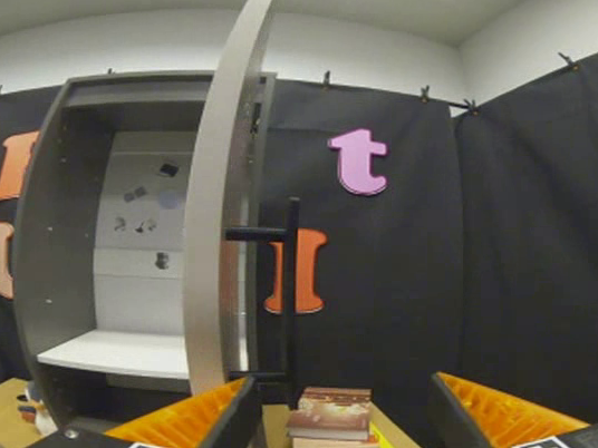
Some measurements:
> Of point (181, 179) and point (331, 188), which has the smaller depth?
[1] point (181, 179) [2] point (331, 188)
[1] point (181, 179)
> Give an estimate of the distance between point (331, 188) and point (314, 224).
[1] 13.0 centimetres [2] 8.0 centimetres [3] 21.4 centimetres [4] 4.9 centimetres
[1] 13.0 centimetres
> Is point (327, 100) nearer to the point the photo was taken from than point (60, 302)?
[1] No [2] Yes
[1] No
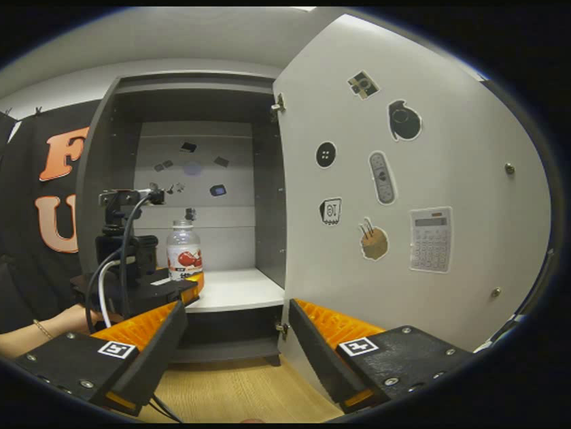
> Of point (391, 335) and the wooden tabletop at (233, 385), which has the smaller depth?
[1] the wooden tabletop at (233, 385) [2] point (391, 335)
[2] point (391, 335)
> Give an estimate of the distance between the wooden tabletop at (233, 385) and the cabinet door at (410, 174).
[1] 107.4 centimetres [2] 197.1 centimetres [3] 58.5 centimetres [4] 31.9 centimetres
[3] 58.5 centimetres
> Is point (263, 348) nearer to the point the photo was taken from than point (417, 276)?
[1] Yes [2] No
[2] No
